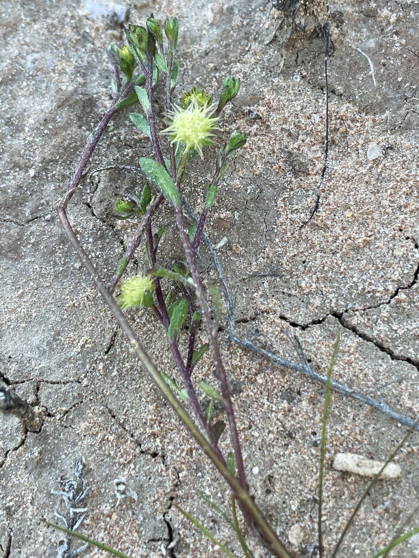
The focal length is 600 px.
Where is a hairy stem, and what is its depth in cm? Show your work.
Pixel: (134, 242)
Edge pixels: (110, 290), (161, 192)
Apparent span = √((161 - 110)² + (290 - 192)²) = 110 px
Real span ≈ 2.8 cm
Depth = focal length × real span / apparent span = 600 × 2.8 / 110 = 15.3 cm
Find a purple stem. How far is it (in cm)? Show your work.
Pixel: (213, 345)
Edge pixels: (177, 205), (246, 488)
Apparent span = √((246 - 177)² + (488 - 205)²) = 291 px
Real span ≈ 6.7 cm
Depth = focal length × real span / apparent span = 600 × 6.7 / 291 = 13.8 cm
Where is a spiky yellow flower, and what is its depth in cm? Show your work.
Pixel: (192, 126)
Edge pixels: (172, 143), (214, 105)
Apparent span = √((214 - 172)² + (143 - 105)²) = 57 px
Real span ≈ 1.3 cm
Depth = focal length × real span / apparent span = 600 × 1.3 / 57 = 13.7 cm
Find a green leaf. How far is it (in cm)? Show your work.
Pixel: (161, 179)
Edge pixels: (142, 157), (180, 203)
Apparent span = √((180 - 142)² + (203 - 157)²) = 60 px
Real span ≈ 1.5 cm
Depth = focal length × real span / apparent span = 600 × 1.5 / 60 = 15.0 cm
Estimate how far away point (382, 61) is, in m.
0.19
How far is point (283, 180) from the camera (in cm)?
18.1
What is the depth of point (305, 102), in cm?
18.9
